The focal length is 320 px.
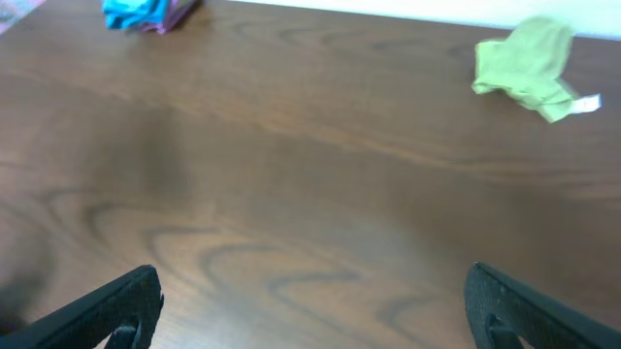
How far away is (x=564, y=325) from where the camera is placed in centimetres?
6.0

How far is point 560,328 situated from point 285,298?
1.132ft

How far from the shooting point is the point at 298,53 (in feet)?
2.002

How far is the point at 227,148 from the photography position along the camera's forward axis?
0.504 meters

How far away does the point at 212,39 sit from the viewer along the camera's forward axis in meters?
0.665

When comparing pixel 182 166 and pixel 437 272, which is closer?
pixel 437 272

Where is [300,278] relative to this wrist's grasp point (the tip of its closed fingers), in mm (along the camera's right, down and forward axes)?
(-9, 95, 290)

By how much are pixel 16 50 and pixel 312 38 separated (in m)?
0.692

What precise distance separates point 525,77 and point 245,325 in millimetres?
524

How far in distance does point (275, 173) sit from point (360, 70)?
25.4 cm

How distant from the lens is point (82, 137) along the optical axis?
55.3 cm

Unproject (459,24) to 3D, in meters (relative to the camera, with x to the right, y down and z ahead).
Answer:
(0.294, -0.288, 0.605)

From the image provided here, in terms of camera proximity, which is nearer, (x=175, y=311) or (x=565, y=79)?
(x=175, y=311)

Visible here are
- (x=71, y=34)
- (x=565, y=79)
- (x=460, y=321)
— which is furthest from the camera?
(x=71, y=34)

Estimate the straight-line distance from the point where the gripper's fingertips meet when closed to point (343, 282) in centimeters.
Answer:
30.2

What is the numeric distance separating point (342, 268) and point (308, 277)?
1.70 inches

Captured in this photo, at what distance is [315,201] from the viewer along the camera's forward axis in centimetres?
43.9

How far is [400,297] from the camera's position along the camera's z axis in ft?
1.189

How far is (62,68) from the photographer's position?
67.0 cm

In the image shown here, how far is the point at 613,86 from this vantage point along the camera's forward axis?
48.8 cm

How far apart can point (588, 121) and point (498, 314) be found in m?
0.539

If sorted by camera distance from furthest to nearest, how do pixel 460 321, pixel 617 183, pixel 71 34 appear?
1. pixel 71 34
2. pixel 617 183
3. pixel 460 321

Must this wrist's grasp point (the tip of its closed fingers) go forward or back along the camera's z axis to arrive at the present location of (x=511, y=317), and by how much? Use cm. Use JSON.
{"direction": "back", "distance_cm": 2.1}

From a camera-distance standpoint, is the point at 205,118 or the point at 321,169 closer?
the point at 321,169

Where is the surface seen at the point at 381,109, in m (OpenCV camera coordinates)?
(0.121, -0.104, 0.514)

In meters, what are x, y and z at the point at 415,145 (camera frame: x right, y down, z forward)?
(0.161, -0.040, 0.470)

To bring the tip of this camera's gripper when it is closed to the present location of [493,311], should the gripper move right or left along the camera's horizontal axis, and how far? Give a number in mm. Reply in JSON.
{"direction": "right", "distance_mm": 48}
